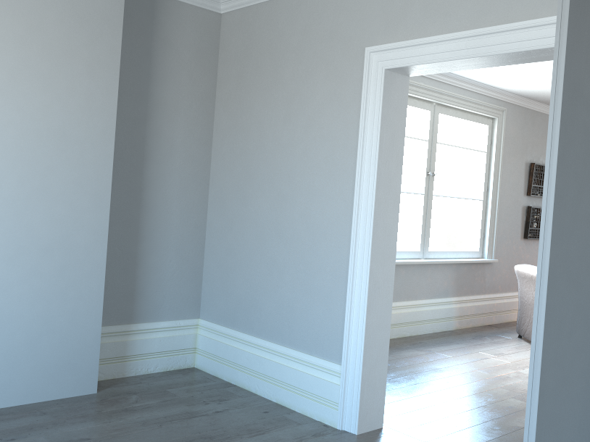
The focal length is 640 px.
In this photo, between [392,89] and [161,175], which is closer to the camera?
[392,89]

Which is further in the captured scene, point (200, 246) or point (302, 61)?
point (200, 246)

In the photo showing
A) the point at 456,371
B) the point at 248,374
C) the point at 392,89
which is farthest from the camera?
the point at 456,371

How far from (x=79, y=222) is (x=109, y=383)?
1133 millimetres

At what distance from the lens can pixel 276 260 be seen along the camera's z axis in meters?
4.24

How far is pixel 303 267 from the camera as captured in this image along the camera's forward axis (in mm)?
4044

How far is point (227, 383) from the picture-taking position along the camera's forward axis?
4467 millimetres

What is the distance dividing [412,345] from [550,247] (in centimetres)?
416

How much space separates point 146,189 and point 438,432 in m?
2.49

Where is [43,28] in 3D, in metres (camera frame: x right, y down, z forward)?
(-1.43, -1.10, 3.69)

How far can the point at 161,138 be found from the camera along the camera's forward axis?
455 centimetres

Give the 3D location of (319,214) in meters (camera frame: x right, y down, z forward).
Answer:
(0.15, -0.04, 3.95)

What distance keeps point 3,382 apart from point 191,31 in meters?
2.64

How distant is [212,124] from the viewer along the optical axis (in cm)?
482

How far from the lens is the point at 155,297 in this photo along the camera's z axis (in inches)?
182

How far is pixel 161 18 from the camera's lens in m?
4.48

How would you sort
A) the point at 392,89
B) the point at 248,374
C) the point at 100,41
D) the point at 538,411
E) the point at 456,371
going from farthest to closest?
1. the point at 456,371
2. the point at 248,374
3. the point at 100,41
4. the point at 392,89
5. the point at 538,411

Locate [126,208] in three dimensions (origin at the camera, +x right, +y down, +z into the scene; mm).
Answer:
(-1150, -87, 4414)

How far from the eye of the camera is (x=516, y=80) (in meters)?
6.76

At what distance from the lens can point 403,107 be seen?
3.71m

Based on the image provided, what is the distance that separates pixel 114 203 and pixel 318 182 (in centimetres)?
142

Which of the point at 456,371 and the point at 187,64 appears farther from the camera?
the point at 456,371

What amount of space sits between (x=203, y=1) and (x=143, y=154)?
3.98ft
